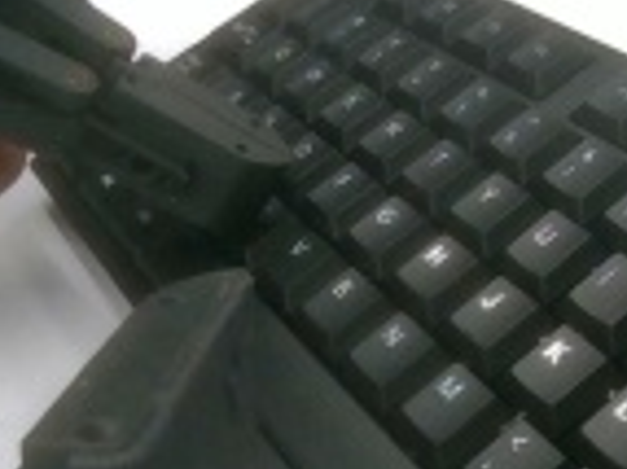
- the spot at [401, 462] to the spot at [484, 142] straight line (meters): 0.086
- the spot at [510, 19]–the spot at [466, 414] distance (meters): 0.119
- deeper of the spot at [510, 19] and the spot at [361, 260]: spot at [510, 19]
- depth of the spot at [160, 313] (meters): 0.094
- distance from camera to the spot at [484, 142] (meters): 0.224
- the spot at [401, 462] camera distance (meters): 0.170
